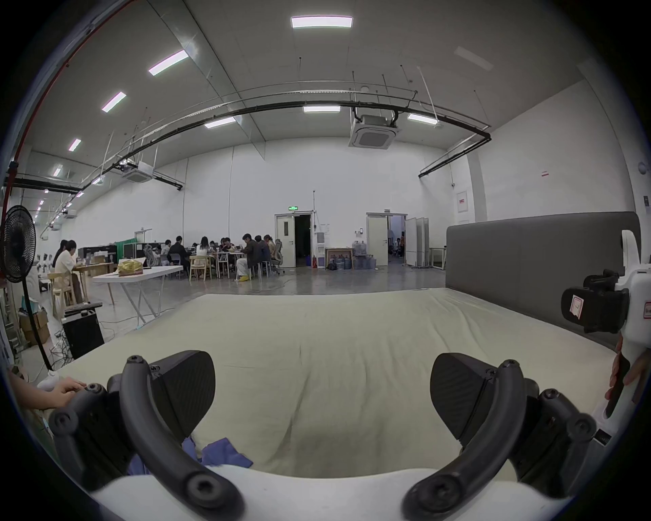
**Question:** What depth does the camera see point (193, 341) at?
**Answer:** Somewhere near 24.1 inches.

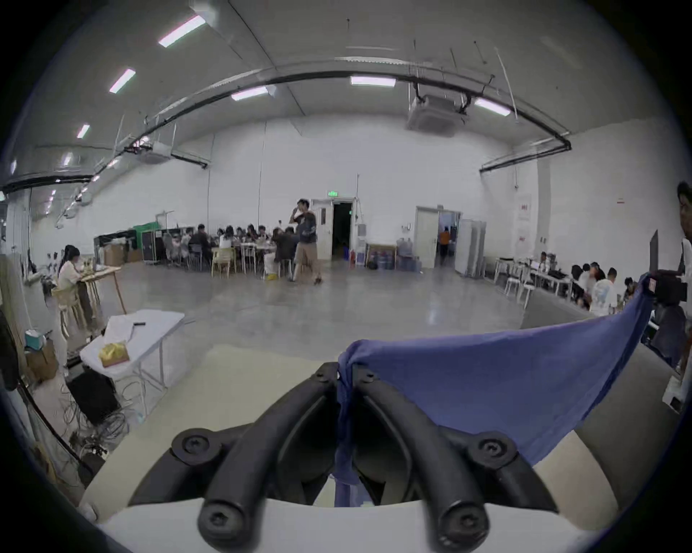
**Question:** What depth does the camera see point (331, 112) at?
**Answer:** Somewhere near 223.8 inches.

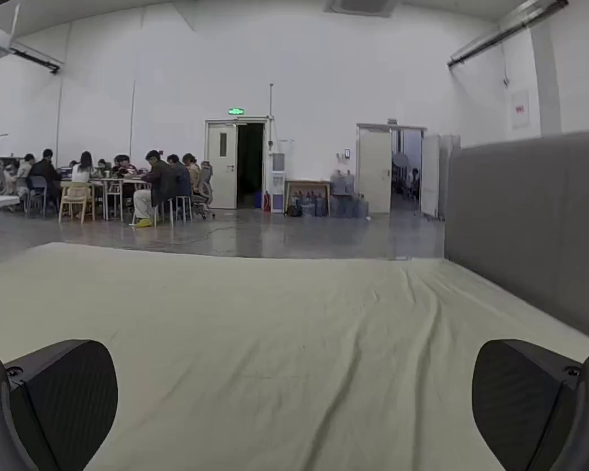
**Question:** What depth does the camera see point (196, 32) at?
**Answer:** Somewhere near 255.9 inches.

